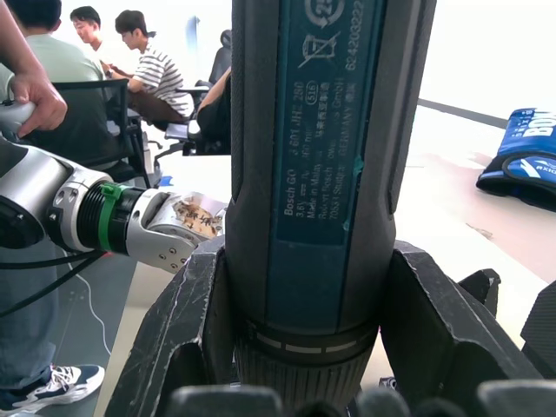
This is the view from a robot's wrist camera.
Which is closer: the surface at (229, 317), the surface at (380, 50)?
the surface at (380, 50)

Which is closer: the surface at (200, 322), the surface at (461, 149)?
the surface at (200, 322)

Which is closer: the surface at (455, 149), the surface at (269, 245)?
the surface at (269, 245)

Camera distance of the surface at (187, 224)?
around 25.1 cm

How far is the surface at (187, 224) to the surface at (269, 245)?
around 19.7 cm

